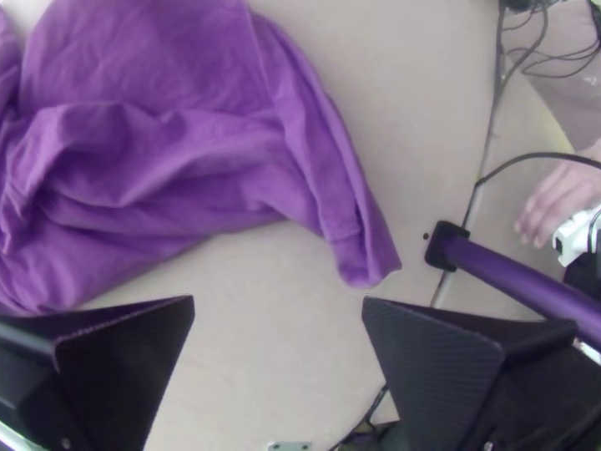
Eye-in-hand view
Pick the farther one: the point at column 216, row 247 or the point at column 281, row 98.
The point at column 216, row 247.

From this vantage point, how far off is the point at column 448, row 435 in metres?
0.053 meters.

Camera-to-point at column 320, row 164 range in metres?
0.170 meters.

